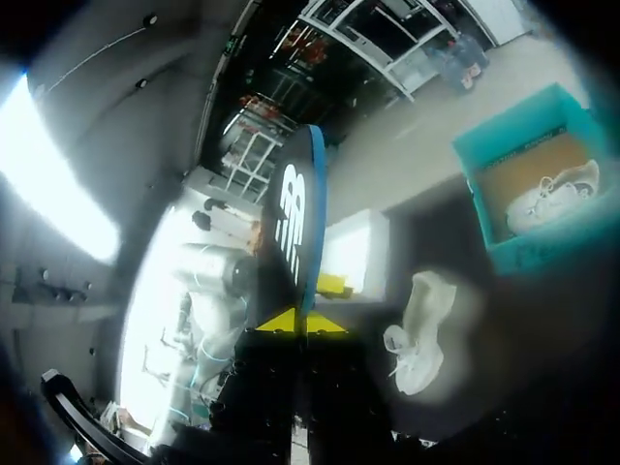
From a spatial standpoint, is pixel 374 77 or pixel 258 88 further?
pixel 258 88

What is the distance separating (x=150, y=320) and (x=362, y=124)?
554.1cm

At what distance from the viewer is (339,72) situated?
331.8cm

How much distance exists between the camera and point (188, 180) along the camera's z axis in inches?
179.97

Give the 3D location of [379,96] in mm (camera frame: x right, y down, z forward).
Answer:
(1332, -2420, 2834)

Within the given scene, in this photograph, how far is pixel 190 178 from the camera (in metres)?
4.612

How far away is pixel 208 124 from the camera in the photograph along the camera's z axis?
378.5 centimetres

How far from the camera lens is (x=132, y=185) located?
2923 mm

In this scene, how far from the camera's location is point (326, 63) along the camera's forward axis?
320.6cm

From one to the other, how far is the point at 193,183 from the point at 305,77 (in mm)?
3818

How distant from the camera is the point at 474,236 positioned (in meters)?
0.369

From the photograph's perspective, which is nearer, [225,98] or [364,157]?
[364,157]

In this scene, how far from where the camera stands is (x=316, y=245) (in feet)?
0.327

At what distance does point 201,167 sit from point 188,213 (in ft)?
4.655

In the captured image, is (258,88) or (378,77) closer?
(378,77)

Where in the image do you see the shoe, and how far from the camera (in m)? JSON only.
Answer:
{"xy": [416, 334], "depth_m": 0.325}

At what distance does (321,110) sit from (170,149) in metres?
3.650

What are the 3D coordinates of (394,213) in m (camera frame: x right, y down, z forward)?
(0.316, -0.070, 0.660)

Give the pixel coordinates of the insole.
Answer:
[295, 218]
